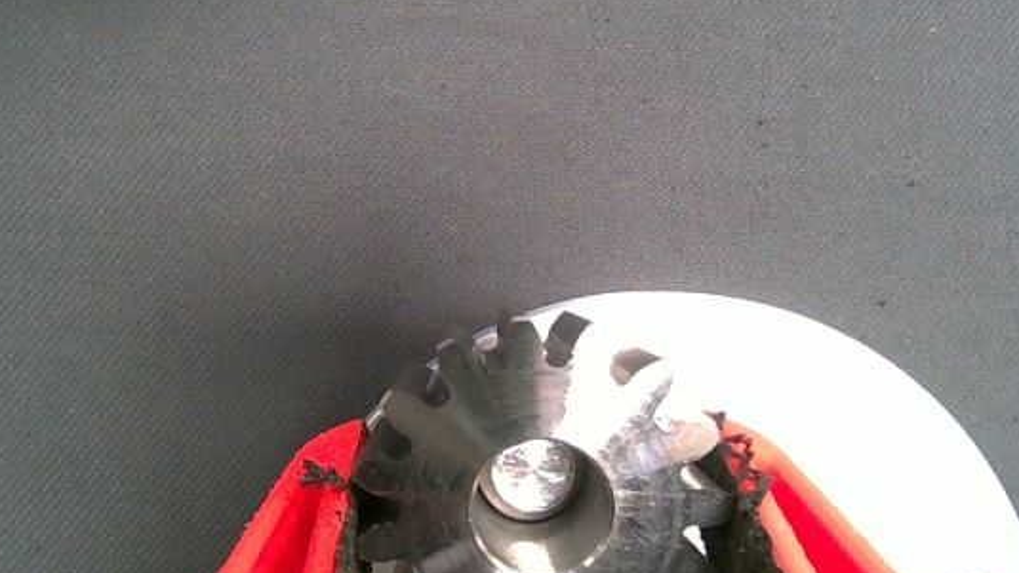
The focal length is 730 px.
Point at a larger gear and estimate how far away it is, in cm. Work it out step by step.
Pixel: (539, 486)
Endpoints: (375, 522), (718, 488)
Size in pixels = sqrt((718 - 375)^2 + (522 - 488)^2) = 345 px
True size: about 3.8 cm
Depth = focal length * true size / size in pixels = 730 * 3.8 / 345 = 8.0 cm
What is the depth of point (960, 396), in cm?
12.9
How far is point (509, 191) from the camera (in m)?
0.125
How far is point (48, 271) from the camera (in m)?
0.122
